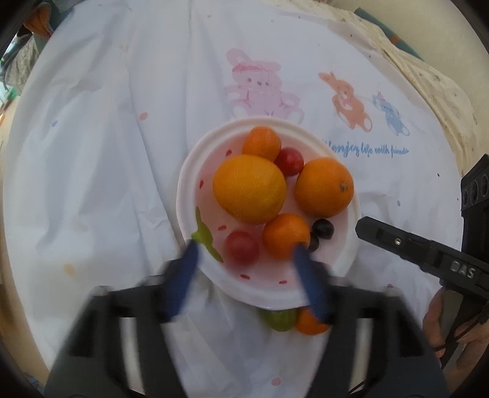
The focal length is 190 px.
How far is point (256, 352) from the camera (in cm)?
13.3
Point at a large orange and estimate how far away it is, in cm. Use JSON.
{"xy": [325, 188], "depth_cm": 16.3}
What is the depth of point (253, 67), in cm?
24.6
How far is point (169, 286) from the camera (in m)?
0.071
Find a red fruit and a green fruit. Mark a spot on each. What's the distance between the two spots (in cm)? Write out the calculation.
Red fruit: at (289, 160), depth: about 18.3 cm
Green fruit: at (281, 321), depth: about 13.6 cm
Difference across the image: about 14.5 cm
Depth difference = 18.3 - 13.6 = 4.7 cm
Distance = sqrt(difference across the image^2 + depth difference^2) = sqrt(14.5^2 + 4.7^2) = 15.2 cm
